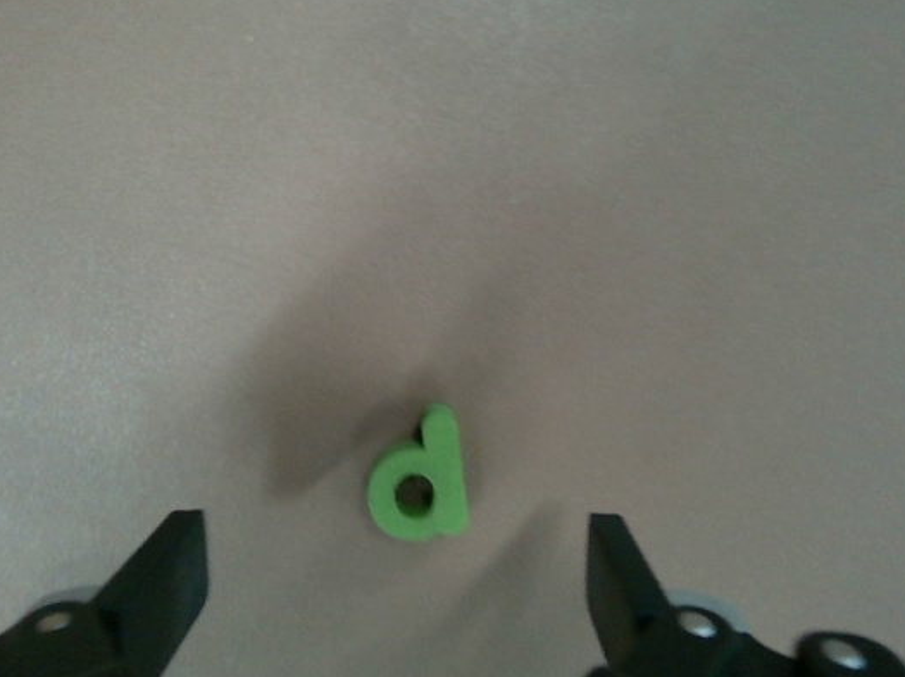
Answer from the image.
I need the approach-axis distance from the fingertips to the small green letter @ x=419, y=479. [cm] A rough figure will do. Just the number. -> 1
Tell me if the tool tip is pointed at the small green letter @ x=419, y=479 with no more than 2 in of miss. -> yes
